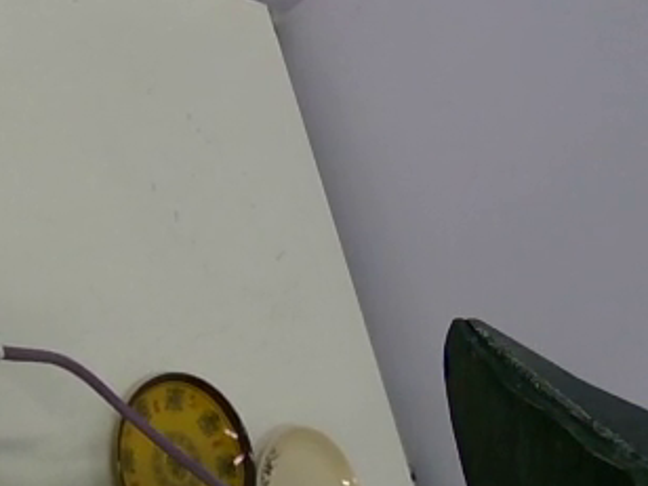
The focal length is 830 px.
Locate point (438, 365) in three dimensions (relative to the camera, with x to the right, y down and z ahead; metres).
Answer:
(0.133, 0.143, 0.989)

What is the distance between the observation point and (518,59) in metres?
0.943

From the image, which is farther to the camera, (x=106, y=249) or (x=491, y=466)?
(x=106, y=249)

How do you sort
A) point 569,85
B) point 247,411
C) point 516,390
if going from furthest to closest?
1. point 569,85
2. point 247,411
3. point 516,390

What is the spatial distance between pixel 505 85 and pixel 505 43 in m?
0.048

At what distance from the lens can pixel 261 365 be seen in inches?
32.43

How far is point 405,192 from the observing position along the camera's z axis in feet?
3.362

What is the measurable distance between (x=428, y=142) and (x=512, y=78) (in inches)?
4.86

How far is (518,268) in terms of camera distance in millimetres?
935

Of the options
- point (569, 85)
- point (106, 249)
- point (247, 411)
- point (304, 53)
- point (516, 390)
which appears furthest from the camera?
point (304, 53)

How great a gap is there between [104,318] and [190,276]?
0.399 ft

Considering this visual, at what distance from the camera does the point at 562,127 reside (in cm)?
91.1

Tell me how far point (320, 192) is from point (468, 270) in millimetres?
202

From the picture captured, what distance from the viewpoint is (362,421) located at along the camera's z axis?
3.019 feet

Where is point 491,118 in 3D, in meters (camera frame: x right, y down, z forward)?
(0.189, -0.142, 0.962)

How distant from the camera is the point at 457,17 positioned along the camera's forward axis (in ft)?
3.247

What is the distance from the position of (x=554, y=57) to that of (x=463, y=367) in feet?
2.761

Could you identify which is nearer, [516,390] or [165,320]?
[516,390]

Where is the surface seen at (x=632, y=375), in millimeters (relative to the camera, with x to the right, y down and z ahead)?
(309, 133, 861)

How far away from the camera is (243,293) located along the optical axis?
844 millimetres

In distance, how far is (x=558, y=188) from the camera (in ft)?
2.993

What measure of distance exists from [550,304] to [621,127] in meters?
0.199

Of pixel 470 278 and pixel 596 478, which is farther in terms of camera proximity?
pixel 470 278
